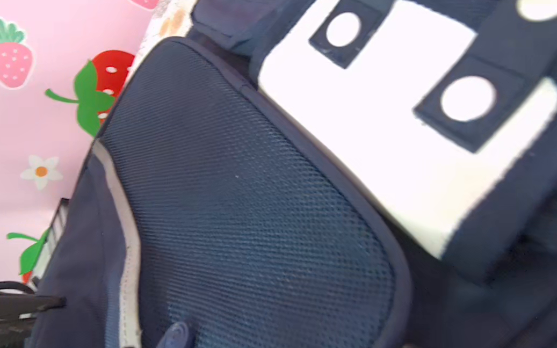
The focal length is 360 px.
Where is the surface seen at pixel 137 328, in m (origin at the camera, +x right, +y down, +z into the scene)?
(-0.060, 0.061, 0.154)

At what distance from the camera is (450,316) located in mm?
105

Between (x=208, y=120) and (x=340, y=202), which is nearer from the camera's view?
(x=340, y=202)

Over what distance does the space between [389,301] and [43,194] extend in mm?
723

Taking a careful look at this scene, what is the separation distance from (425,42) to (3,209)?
741 millimetres

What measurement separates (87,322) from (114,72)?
560 millimetres

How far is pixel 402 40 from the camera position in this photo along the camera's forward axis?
13.0 centimetres

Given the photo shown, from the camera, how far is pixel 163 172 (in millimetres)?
199

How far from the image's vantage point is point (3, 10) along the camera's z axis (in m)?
0.526

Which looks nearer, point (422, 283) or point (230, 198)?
point (422, 283)

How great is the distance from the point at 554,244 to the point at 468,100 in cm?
4.3

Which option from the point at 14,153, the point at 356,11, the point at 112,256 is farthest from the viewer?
the point at 14,153

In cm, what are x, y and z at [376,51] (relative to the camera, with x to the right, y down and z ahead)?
(3.7, -4.4, 13.6)

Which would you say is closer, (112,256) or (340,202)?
(340,202)

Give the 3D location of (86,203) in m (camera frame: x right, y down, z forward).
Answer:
(-0.133, 0.019, 0.247)

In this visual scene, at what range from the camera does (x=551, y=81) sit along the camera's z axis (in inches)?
3.83

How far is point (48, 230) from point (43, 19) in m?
0.356

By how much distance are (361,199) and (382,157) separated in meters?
0.017

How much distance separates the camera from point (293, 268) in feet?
0.404

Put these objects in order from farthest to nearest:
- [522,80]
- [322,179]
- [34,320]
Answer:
[34,320], [322,179], [522,80]

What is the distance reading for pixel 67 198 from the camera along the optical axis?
67.2 centimetres

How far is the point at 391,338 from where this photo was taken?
0.317 ft

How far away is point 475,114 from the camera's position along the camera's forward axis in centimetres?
10.6
